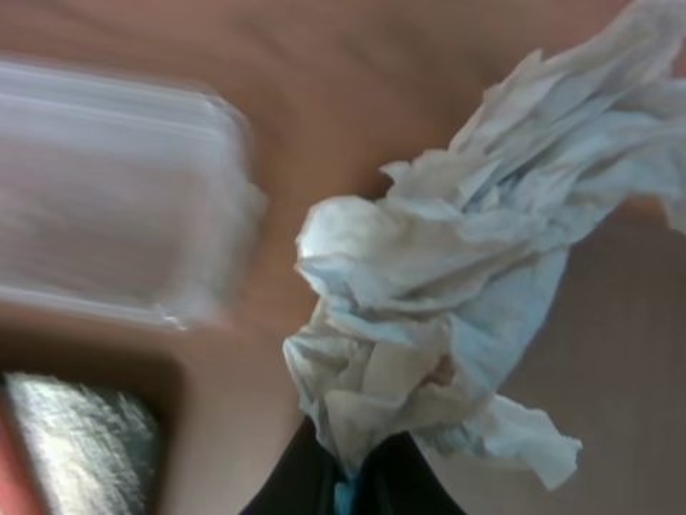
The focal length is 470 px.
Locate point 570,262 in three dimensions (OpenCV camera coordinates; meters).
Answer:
(0.170, 0.004, 0.343)

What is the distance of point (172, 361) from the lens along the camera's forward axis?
0.330 metres

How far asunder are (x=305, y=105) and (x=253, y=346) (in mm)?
194

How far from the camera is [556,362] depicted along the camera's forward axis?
1.074 ft

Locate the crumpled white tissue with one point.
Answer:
(486, 288)

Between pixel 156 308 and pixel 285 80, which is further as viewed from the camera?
pixel 285 80

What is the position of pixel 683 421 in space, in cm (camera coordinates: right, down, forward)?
(23.7, 11.4, 31.8)

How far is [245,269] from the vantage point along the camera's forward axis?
34.4 cm

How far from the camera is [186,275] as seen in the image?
343 mm

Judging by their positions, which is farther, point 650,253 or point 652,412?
point 650,253

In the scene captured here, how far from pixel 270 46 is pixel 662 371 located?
39.0 centimetres

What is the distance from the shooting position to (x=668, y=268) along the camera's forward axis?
13.45 inches

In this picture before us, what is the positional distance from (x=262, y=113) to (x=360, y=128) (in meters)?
0.080

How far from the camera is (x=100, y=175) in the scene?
0.361 m

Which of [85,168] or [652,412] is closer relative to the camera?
[652,412]

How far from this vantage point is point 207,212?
1.160 feet

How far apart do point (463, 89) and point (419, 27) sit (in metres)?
0.067

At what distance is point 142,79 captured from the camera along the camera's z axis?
38.0cm
